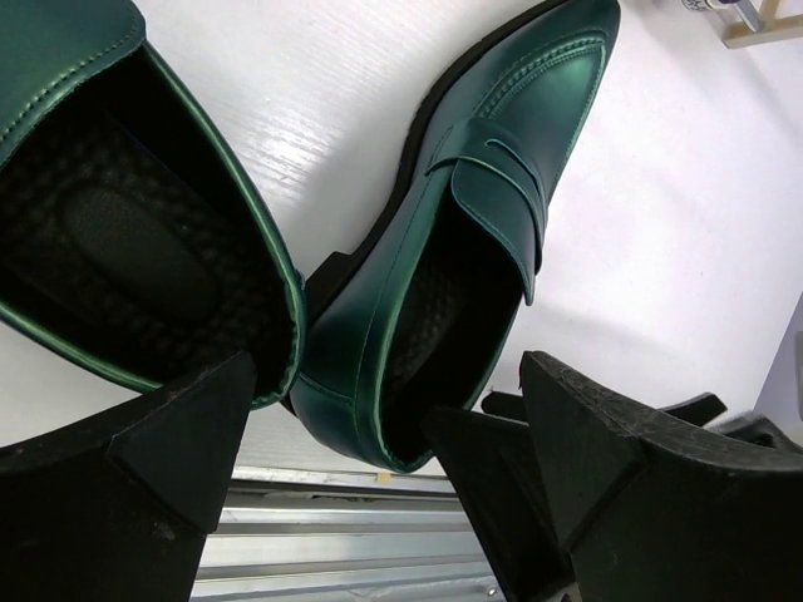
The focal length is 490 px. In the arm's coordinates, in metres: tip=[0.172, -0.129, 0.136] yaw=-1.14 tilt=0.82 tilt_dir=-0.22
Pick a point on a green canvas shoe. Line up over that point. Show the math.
Green canvas shoe: pixel (146, 269)
Going straight down, the gripper lands at: (255, 283)
Error right in the image: about -0.053 m
Error up in the image: about 0.020 m
Image right, in the arm's axes = (cos(yaw), sin(yaw)) = (cos(-1.14), sin(-1.14)) = (0.418, -0.909)
Image up, in the arm's axes = (-sin(yaw), cos(yaw)) = (0.909, 0.418)
Move = error right * image right + error up * image up = -0.053 * (0.418, -0.909) + 0.020 * (0.909, 0.418) = (-0.004, 0.057) m
Goal = tip + move = (0.172, -0.129) + (-0.004, 0.057) = (0.168, -0.072) m
Length of the move = sqrt((-0.004)^2 + 0.057^2) = 0.057 m
Already lined up (within 0.02 m)? 0.057 >= 0.02, so no
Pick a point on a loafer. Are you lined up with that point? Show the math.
Loafer: pixel (414, 312)
Going straight down, the gripper lands at: (255, 283)
Error right in the image: about 0.079 m
Error up in the image: about -0.021 m
Image right, in the arm's axes = (cos(yaw), sin(yaw)) = (cos(-1.14), sin(-1.14)) = (0.418, -0.909)
Image up, in the arm's axes = (-sin(yaw), cos(yaw)) = (0.909, 0.418)
Move = error right * image right + error up * image up = 0.079 * (0.418, -0.909) + (-0.021) * (0.909, 0.418) = (0.014, -0.081) m
Goal = tip + move = (0.172, -0.129) + (0.014, -0.081) = (0.186, -0.210) m
Length of the move = sqrt(0.014^2 + (-0.081)^2) = 0.082 m
Lined up (within 0.02 m)? 0.082 >= 0.02, so no
